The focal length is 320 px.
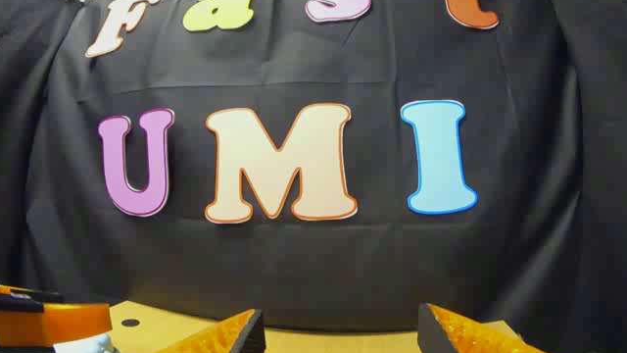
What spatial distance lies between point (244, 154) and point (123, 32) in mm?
756

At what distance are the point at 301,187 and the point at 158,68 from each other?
61.7 cm

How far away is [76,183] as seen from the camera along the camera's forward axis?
82.3 cm

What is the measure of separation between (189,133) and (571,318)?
1245mm

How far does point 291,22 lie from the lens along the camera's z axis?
2.692 feet

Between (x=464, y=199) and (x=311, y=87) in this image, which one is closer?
(x=464, y=199)

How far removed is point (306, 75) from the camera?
0.783m

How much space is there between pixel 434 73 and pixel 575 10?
1.961 feet

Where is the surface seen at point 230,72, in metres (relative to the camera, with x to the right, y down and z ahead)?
(-0.233, -0.325, 0.808)

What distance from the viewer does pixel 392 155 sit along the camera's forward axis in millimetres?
721

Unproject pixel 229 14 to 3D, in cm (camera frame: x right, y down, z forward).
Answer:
(-27.4, -57.4, 84.5)

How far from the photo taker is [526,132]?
26.51 inches

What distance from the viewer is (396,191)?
0.706 metres

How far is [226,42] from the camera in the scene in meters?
0.827

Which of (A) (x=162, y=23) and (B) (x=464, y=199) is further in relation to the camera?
(A) (x=162, y=23)

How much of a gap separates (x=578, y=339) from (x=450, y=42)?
3.492ft

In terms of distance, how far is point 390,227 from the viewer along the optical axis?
69.6 cm

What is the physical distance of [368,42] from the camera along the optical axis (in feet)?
2.575

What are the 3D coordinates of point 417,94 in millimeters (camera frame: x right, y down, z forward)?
(261, -237, 742)

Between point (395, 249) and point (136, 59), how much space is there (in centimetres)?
100.7

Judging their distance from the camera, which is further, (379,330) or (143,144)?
(143,144)
